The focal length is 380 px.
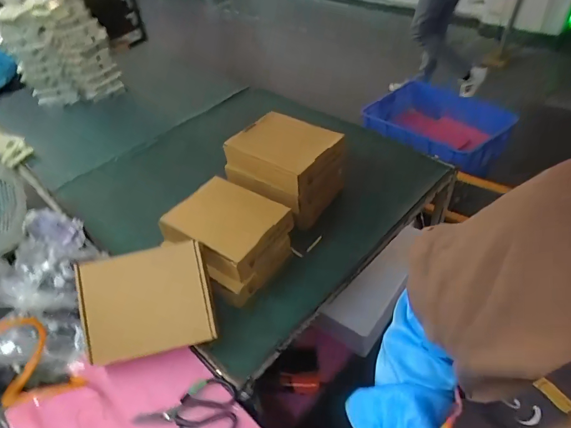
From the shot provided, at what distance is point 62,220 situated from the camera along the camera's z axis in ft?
2.909

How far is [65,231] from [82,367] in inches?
13.45

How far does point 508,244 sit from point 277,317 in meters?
0.593

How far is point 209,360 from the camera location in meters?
0.675

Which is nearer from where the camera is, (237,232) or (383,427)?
(383,427)

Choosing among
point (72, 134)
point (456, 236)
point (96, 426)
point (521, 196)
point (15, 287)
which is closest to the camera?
point (521, 196)

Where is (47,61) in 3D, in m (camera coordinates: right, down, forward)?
(-0.859, -0.551, 1.365)

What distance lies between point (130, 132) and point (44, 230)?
773 mm

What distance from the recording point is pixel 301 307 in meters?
0.805

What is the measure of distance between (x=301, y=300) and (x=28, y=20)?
125.1 centimetres

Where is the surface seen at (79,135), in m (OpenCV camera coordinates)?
(-0.802, -0.306, 1.472)

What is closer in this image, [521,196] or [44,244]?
[521,196]

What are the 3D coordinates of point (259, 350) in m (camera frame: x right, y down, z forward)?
(-0.051, 0.270, 0.755)

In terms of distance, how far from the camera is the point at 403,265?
0.971m

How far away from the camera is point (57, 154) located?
4.905 feet

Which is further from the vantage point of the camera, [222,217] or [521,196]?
[222,217]

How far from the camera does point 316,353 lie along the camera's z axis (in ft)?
3.544

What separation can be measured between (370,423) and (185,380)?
0.355 meters

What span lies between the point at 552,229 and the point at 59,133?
5.363 ft

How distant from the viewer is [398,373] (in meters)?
0.402

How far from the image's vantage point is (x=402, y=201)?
1.148 m

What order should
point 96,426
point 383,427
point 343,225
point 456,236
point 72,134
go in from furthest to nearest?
1. point 72,134
2. point 343,225
3. point 96,426
4. point 383,427
5. point 456,236

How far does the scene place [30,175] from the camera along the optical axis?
1.117 m
